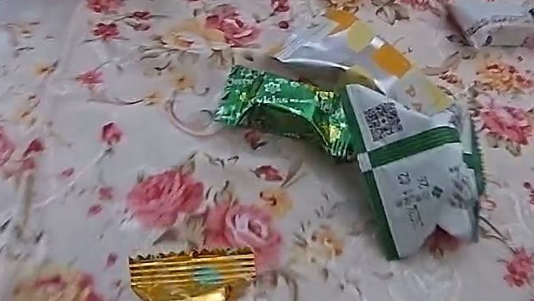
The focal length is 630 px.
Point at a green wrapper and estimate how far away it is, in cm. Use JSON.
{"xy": [269, 103], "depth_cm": 24.5}
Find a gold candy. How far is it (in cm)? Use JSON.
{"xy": [189, 290], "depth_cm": 15.4}
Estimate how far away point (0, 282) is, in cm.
20.5
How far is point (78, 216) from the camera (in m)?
0.225
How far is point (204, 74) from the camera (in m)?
0.271
